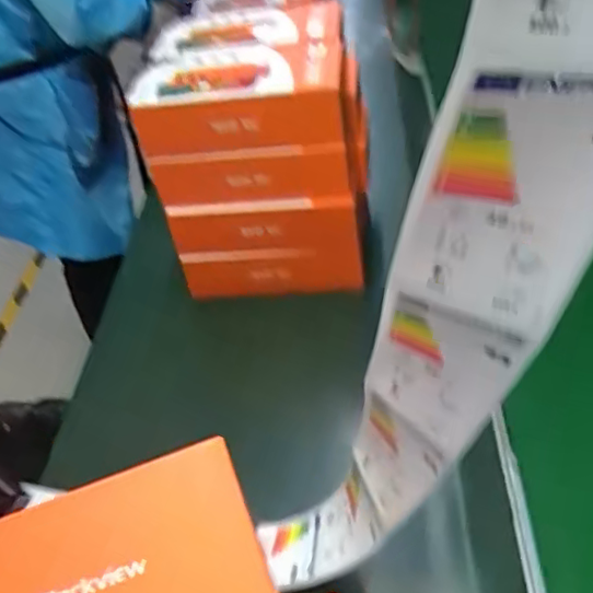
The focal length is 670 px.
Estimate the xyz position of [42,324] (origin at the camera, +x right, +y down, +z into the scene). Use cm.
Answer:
(-77.5, 8.5, 202.4)

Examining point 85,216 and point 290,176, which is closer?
point 290,176

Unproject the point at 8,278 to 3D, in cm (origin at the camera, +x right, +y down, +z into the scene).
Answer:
(-90.1, -5.6, 207.7)

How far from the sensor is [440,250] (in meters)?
0.210

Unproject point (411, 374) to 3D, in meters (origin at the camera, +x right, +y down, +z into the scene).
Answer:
(0.049, 0.033, 0.284)

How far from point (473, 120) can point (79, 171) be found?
44.11 inches

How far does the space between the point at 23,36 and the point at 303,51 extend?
591mm

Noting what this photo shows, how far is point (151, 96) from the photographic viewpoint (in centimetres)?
58.3

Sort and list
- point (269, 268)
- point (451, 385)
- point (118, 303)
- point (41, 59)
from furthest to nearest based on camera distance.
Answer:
point (41, 59)
point (118, 303)
point (269, 268)
point (451, 385)

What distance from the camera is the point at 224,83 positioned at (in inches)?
22.45

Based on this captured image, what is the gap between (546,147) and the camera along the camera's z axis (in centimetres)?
16.6

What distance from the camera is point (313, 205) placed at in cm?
62.4

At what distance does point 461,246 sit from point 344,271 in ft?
1.585

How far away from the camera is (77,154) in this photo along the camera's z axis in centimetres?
116.3

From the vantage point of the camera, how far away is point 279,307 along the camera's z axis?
823 millimetres

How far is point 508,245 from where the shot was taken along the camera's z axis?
0.198 metres

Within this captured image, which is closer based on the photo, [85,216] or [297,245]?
[297,245]

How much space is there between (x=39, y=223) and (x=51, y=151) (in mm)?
148

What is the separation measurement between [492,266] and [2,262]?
2.120 meters

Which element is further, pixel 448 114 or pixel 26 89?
pixel 26 89

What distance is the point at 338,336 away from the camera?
80.4 cm

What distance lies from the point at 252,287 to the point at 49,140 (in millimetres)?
596

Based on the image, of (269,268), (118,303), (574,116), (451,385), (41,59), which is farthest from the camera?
(41,59)
